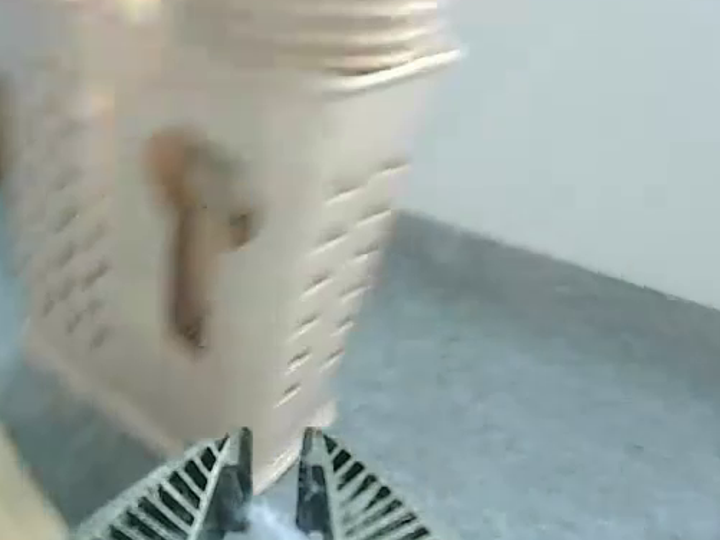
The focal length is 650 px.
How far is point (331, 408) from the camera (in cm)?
29.6
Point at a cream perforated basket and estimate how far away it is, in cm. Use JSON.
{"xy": [210, 129], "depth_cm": 17.2}
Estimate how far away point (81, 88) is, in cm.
19.4
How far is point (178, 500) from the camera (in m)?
0.105
